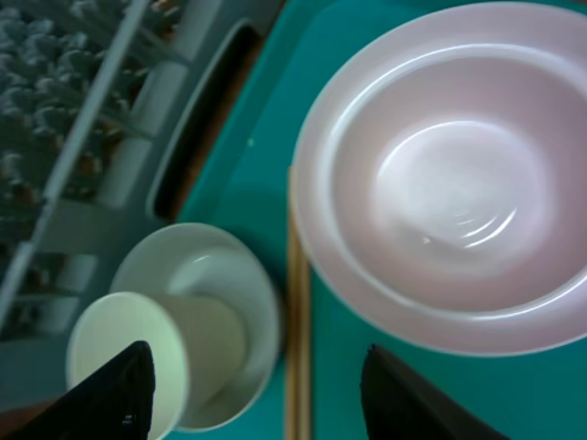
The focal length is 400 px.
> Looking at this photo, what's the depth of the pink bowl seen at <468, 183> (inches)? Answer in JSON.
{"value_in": 9.2}
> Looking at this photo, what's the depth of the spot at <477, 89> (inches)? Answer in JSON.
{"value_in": 9.0}
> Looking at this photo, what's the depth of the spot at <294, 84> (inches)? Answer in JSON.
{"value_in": 11.0}
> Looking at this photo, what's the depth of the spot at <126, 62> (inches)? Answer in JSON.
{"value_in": 8.4}
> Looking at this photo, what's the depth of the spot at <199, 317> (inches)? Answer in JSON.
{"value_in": 8.3}
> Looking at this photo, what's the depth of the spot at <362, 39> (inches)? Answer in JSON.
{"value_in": 10.5}
